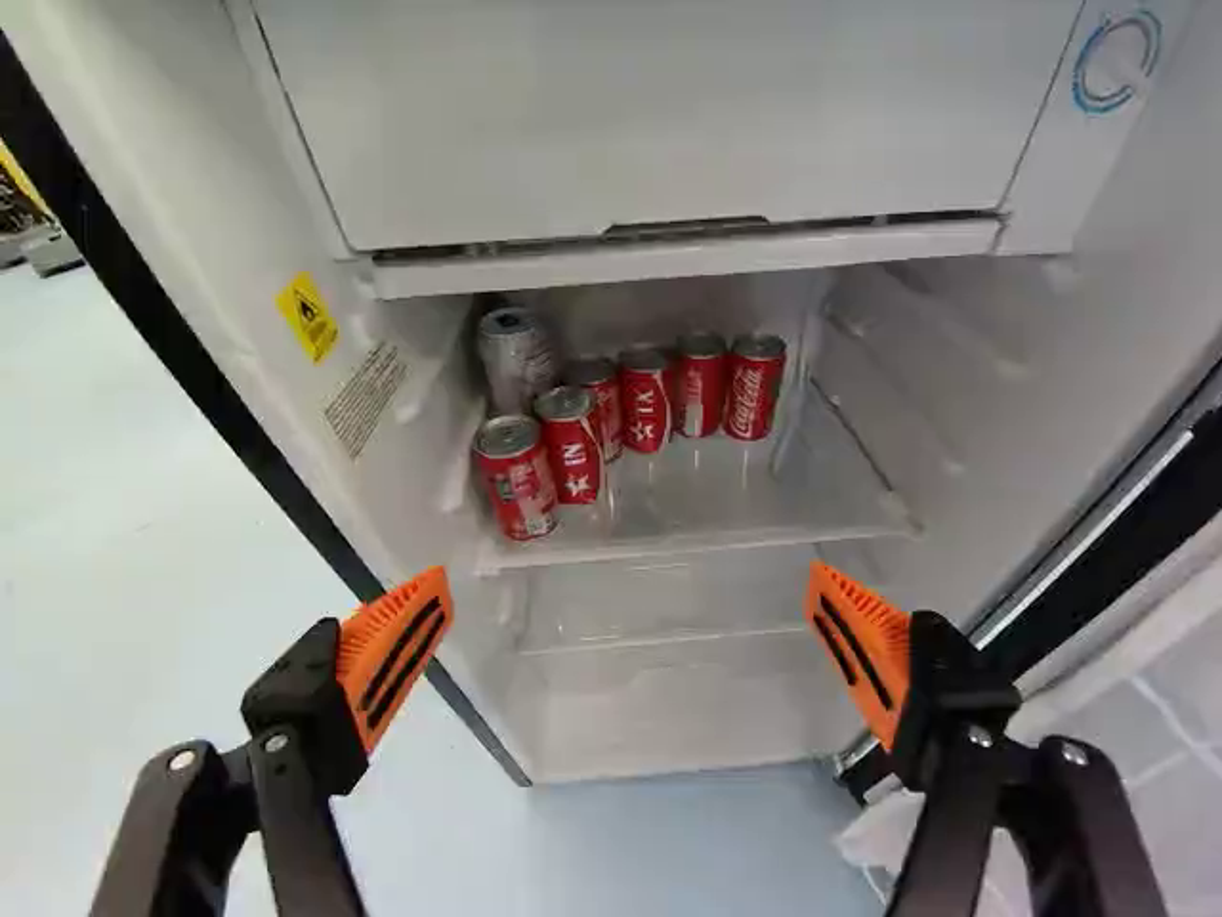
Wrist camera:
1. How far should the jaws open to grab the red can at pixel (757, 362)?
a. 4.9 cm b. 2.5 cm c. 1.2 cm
a
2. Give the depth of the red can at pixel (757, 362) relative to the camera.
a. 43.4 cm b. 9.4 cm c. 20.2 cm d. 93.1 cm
a
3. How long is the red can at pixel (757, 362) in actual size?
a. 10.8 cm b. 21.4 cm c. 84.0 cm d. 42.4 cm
a
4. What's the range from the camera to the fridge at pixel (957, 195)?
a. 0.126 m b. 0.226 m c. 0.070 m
b
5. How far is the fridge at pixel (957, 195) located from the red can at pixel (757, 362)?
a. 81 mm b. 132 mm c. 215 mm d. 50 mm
c
